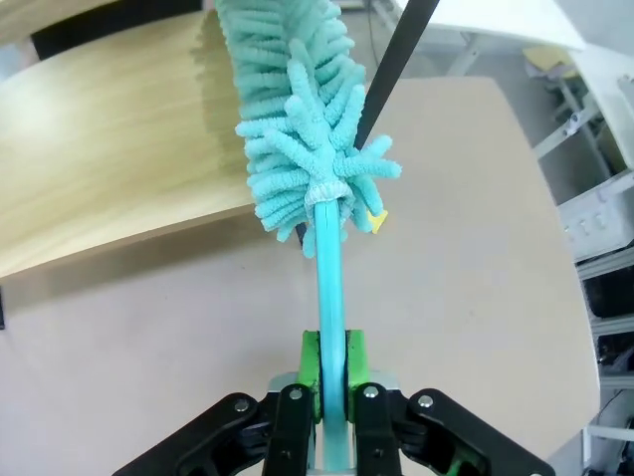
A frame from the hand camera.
The camera depth at the spot at column 346, row 250 is 398 mm.
As the crow flies, the spot at column 576, row 421 to the spot at column 412, row 344 is 328 mm.
The z-distance from the camera to the spot at column 567, row 144 is 1645 mm.
The spot at column 576, row 421 is at a depth of 390 mm.
From the camera, the spot at column 165, row 434 is more distant than the spot at column 16, row 154 by 106 mm.
The z-distance from the camera to the spot at column 412, row 344 is 383 mm.
The estimated depth of the spot at column 480, row 19 from the camera is 580 mm.
